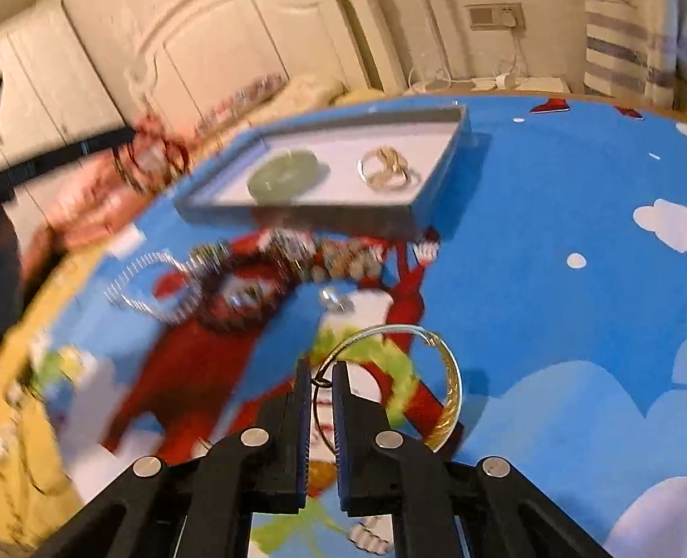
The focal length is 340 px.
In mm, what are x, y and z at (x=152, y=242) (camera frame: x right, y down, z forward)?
(-235, -47, 377)

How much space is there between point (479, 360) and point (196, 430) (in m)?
0.157

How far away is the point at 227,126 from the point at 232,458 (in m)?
1.123

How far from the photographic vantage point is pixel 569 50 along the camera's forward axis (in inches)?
26.44

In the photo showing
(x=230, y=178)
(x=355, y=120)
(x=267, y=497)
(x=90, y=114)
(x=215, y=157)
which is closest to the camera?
(x=267, y=497)

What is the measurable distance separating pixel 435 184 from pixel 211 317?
0.592 feet

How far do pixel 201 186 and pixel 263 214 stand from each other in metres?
0.162

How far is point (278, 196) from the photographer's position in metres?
0.318

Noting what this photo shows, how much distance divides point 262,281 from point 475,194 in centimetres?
17.1

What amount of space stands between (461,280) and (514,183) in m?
0.107

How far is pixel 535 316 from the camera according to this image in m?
0.155

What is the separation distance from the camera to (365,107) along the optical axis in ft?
1.440

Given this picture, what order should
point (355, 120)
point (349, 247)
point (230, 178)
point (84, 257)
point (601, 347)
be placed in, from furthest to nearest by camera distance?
point (84, 257)
point (230, 178)
point (355, 120)
point (349, 247)
point (601, 347)

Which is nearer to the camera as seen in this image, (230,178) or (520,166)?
(520,166)

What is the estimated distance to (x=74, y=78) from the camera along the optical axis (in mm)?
1461

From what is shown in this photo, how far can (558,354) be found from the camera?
13.7cm

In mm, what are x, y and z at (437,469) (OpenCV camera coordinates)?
(21, 40, 63)

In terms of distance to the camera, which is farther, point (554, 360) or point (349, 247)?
point (349, 247)

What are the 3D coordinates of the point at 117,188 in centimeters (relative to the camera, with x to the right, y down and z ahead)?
(-78.5, -32.4, 98.2)

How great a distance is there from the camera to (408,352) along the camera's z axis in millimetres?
168

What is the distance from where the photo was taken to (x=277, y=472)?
6.6 centimetres

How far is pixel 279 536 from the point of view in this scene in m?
0.118
